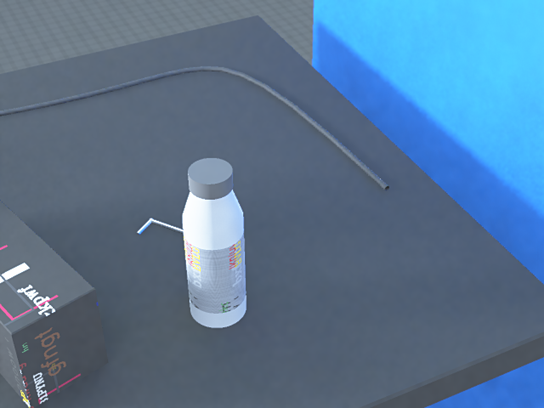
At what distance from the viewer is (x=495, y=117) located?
0.84 metres

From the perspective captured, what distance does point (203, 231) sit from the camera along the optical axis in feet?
2.01

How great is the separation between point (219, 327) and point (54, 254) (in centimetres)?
13.3

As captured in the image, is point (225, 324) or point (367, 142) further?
point (367, 142)

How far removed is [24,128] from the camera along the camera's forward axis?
88.0 centimetres

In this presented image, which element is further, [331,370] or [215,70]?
[215,70]

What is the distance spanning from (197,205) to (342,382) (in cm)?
15.9

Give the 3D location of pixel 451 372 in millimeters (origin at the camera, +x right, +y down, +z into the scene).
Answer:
(126, 119, 636)

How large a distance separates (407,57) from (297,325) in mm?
390

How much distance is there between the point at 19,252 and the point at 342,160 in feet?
1.07

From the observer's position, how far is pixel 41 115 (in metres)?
0.90

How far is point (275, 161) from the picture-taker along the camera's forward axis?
2.739ft

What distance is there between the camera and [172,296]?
695 mm

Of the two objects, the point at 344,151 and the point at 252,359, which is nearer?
the point at 252,359

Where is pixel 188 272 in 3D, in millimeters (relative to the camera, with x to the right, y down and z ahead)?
(-60, 49, 651)

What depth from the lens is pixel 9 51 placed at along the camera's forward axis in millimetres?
2611

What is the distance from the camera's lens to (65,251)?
2.419 ft
